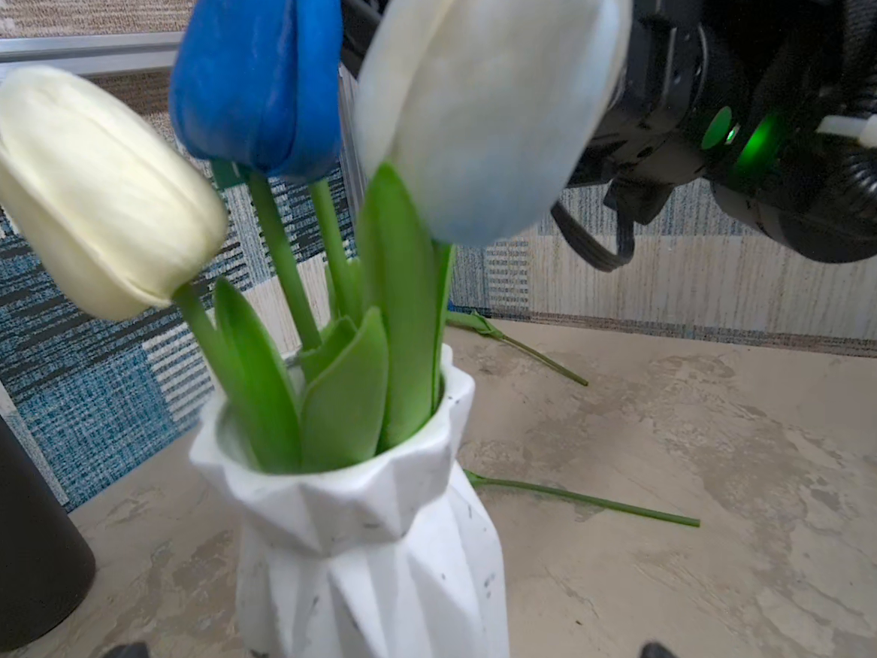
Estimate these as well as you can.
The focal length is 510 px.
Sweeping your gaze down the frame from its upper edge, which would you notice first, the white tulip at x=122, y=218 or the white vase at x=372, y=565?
The white tulip
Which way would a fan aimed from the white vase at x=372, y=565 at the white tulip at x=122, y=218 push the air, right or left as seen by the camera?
Left
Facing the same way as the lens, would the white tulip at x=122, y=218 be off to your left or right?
Left
